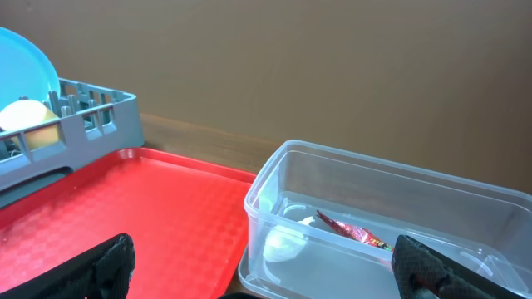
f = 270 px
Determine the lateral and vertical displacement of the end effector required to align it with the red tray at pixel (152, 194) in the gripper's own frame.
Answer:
17.1 cm to the left / 16.3 cm down
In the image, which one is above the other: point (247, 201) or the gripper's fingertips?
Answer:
point (247, 201)
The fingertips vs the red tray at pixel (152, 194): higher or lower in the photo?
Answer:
lower
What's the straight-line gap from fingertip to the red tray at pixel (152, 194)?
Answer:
approx. 35.9 cm
